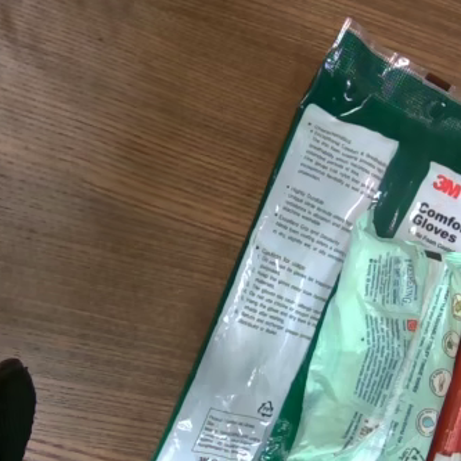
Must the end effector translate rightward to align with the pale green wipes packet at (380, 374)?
yes
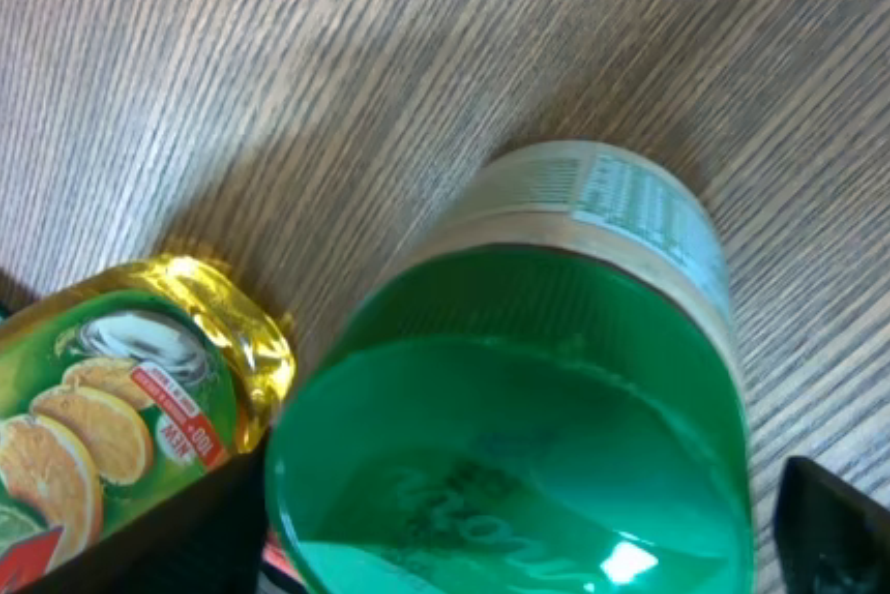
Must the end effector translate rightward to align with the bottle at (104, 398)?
no
